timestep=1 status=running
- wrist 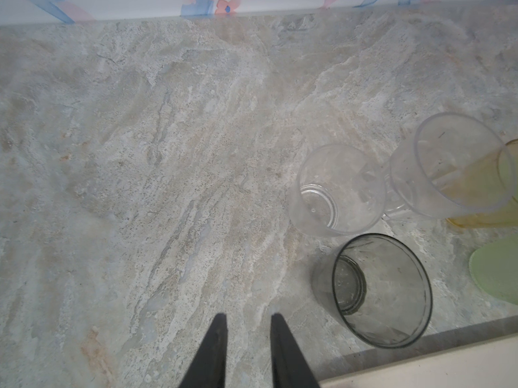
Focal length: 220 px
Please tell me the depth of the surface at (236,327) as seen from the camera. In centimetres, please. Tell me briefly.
21.6 centimeters.
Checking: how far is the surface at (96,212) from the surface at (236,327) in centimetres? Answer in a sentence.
They're about 18.7 centimeters apart.
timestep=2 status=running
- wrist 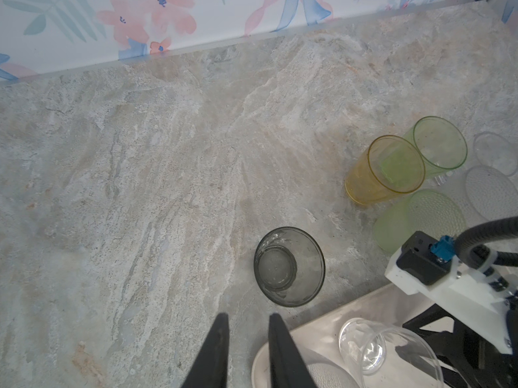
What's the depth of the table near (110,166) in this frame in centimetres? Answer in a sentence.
I'd say 31.6 centimeters.
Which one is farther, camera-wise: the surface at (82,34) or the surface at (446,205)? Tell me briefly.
Looks like the surface at (82,34).
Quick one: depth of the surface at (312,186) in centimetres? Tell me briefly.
34.6 centimeters.
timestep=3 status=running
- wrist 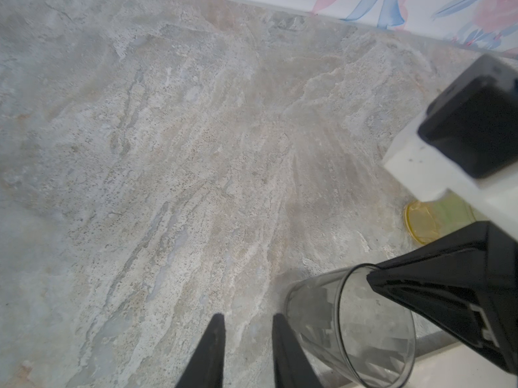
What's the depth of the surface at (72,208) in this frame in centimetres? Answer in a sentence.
I'd estimate 19.0 centimeters.
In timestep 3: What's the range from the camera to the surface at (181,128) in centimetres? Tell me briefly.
About 24.1 centimeters.
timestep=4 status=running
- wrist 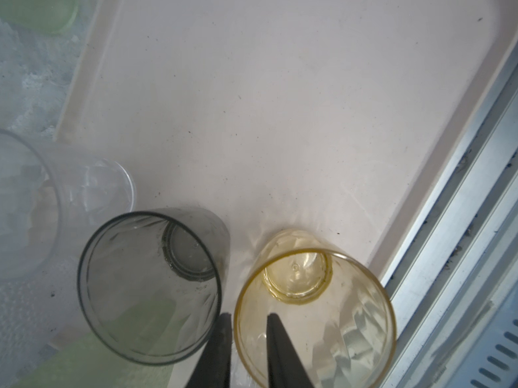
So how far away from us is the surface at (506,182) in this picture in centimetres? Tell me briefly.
17.0 centimeters or so.
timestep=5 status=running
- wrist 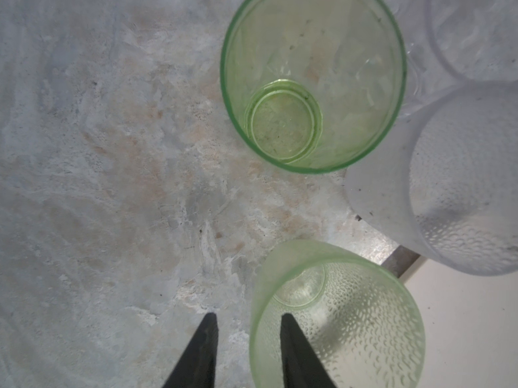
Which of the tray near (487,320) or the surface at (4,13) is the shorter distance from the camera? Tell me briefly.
The surface at (4,13).
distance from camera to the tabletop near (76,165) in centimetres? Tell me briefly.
Close to 15.9 centimeters.
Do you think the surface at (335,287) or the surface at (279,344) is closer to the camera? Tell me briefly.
Going with the surface at (279,344).
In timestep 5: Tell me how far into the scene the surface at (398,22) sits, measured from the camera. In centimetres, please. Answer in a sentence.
The depth is 17.0 centimeters.
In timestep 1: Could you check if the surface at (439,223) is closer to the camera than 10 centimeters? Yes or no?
no
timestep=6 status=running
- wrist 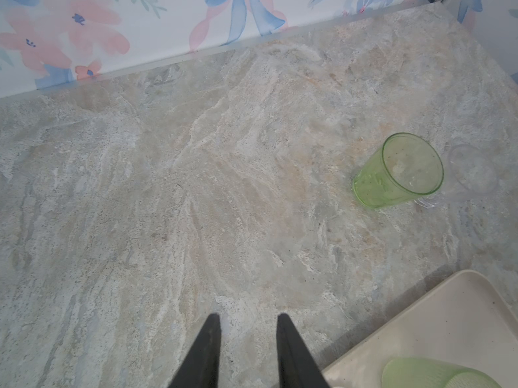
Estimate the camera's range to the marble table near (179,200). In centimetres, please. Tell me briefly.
28.4 centimeters from the camera.
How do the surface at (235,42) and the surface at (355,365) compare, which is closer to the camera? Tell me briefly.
Going with the surface at (355,365).
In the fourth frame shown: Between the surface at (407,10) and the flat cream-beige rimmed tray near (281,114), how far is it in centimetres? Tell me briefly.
Close to 10.7 centimeters.
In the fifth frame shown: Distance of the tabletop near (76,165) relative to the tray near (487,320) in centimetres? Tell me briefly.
Around 33.3 centimeters.
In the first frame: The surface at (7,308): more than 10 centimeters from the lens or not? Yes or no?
yes
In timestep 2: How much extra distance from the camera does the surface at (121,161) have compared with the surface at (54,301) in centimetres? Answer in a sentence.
It's 6.4 centimeters farther away.
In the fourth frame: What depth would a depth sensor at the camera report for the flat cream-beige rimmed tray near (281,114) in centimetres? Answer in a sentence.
It's about 17.1 centimeters away.
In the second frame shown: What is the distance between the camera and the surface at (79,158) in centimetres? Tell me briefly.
Estimated at 31.4 centimeters.
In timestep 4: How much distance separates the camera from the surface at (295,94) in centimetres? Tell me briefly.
Roughly 16.9 centimeters from the viewpoint.
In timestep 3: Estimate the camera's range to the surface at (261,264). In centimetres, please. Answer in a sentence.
The depth is 22.5 centimeters.
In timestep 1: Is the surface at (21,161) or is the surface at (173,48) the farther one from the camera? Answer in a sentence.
It's the surface at (173,48).
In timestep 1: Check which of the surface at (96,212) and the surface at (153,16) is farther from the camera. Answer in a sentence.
The surface at (153,16) is deeper.
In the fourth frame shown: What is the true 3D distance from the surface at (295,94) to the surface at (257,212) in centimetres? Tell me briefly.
8.9 centimeters
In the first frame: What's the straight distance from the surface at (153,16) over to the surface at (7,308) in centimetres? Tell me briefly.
Estimated: 39.2 centimeters.
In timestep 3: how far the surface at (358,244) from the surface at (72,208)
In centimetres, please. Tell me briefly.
Straight line: 29.3 centimeters.
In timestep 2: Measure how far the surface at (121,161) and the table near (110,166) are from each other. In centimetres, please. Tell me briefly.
Estimated: 1.5 centimeters.
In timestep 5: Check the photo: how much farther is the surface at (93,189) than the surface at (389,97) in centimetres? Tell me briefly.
6.6 centimeters farther.
